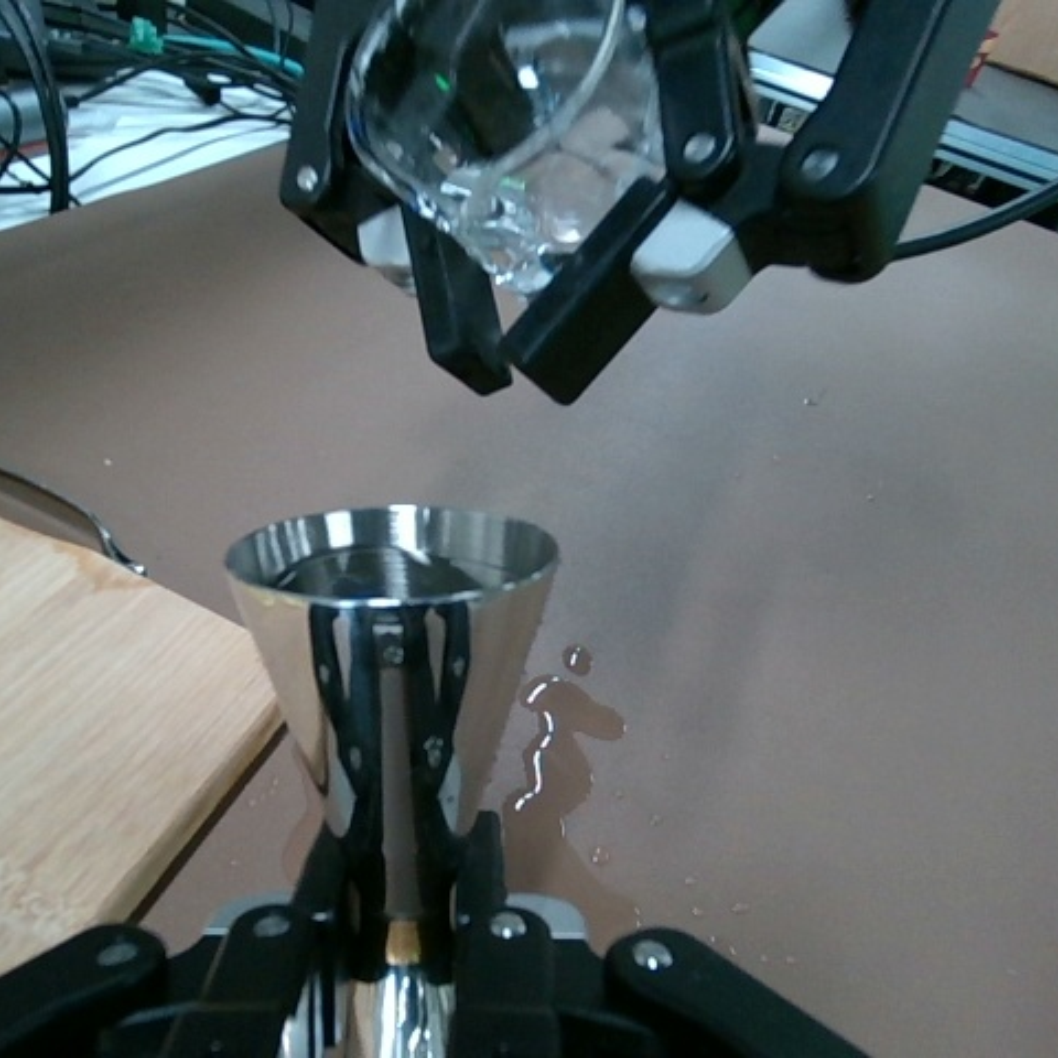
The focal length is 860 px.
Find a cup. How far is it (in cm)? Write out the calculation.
Location: (503, 115)
Edge pixels: (355, 147), (660, 147)
Apparent size = 660 - 355 = 305 px
Actual size ≈ 6.8 cm
Distance from the camera = focal length * actual size / apparent size = 860 * 6.8 / 305 = 19.2 cm
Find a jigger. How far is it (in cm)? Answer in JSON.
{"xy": [391, 616], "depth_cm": 9.8}
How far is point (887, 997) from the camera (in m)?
0.231
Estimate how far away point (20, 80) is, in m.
0.539
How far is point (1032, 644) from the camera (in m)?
0.367
